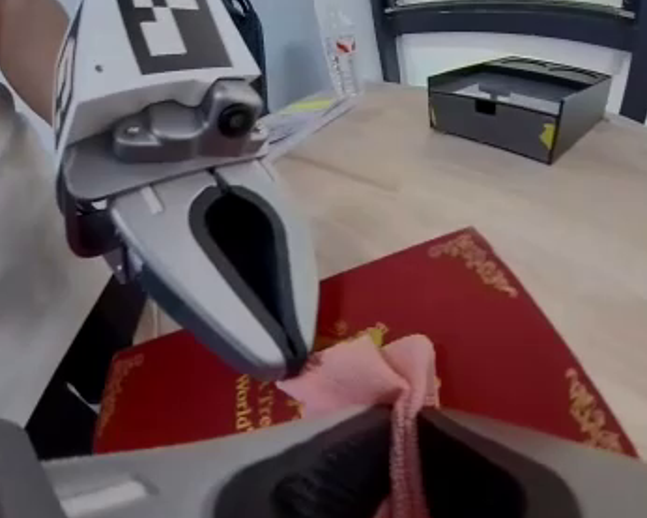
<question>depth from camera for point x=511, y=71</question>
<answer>Its depth is about 339 mm.</answer>
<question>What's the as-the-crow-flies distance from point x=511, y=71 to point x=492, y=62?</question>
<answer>Looks like 48 mm.</answer>
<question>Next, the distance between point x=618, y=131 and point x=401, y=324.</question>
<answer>Close to 491 mm.</answer>
